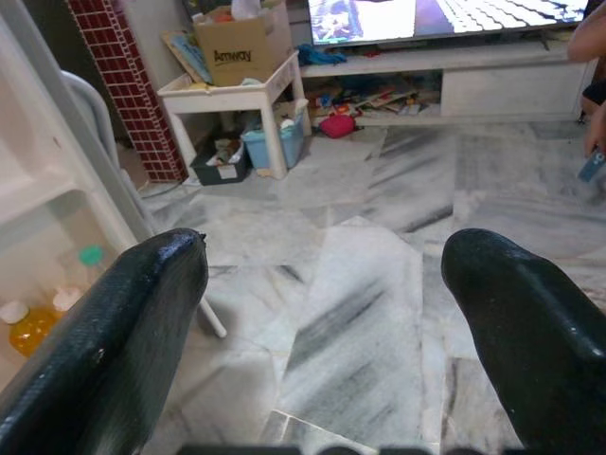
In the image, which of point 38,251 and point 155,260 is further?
point 38,251

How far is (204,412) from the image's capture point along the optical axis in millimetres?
871

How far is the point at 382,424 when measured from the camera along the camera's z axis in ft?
2.615

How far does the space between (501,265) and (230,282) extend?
1146 mm

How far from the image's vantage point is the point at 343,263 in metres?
1.169

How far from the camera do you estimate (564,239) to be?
110.4 centimetres

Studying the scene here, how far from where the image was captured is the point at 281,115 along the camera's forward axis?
5.418ft

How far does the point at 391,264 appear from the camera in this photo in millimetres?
1132

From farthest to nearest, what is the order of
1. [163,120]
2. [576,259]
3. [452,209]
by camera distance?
[163,120] → [452,209] → [576,259]

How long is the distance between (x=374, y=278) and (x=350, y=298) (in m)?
0.097

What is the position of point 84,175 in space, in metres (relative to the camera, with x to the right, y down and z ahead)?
(-0.281, -0.064, 0.492)

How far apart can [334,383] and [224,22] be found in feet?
4.301

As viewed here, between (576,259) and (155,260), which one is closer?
(155,260)

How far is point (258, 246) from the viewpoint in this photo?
1.293m

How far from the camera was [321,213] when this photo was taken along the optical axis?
1381 mm

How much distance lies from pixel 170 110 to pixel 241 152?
321mm

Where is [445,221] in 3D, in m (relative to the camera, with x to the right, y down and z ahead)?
(0.451, -0.015, 1.246)

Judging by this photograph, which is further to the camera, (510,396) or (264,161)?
(264,161)

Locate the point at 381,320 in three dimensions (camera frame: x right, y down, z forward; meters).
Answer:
(0.193, 0.242, 0.987)

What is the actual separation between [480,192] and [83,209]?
47.74 inches

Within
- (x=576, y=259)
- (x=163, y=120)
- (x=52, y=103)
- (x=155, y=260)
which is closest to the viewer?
(x=155, y=260)

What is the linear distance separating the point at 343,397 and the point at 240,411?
0.232 metres

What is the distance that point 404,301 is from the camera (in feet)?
3.356
